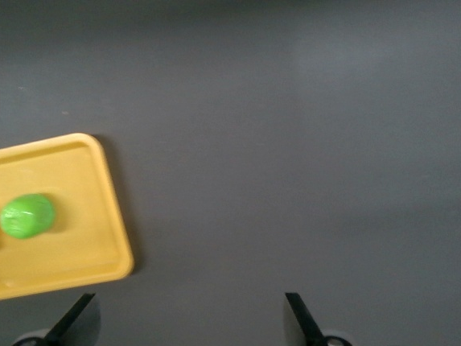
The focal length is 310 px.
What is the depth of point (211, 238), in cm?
56.2
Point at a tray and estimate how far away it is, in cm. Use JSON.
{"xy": [84, 249], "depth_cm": 57.2}
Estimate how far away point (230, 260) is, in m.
0.570
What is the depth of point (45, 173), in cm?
54.3
